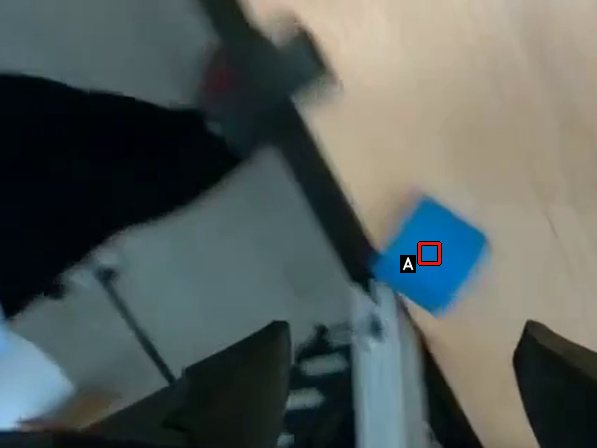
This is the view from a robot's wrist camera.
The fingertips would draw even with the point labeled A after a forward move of 62 millimeters.
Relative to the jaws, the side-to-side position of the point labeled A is 13 millimeters to the right.
